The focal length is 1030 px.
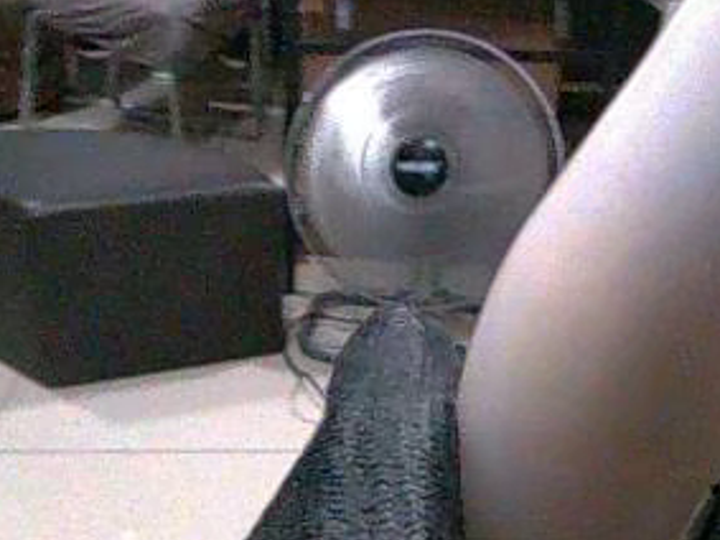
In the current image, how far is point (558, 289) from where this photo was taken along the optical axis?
68 millimetres

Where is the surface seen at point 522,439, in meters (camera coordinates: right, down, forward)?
(0.011, 0.012, 0.069)

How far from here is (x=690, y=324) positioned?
6.3cm

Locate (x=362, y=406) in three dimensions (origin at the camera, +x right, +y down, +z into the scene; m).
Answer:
(0.000, 0.010, 0.075)

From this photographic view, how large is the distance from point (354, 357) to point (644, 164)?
0.031 metres

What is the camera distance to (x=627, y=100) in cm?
6.9

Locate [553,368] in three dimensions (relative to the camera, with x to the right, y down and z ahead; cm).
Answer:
(1.3, 0.7, 6.7)

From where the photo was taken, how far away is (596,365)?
0.065 metres

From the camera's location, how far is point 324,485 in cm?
6.6

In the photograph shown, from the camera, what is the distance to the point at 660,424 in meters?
0.065

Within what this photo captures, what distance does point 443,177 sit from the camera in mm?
1499

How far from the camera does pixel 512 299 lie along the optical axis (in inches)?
2.84

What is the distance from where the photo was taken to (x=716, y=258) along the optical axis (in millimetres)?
62
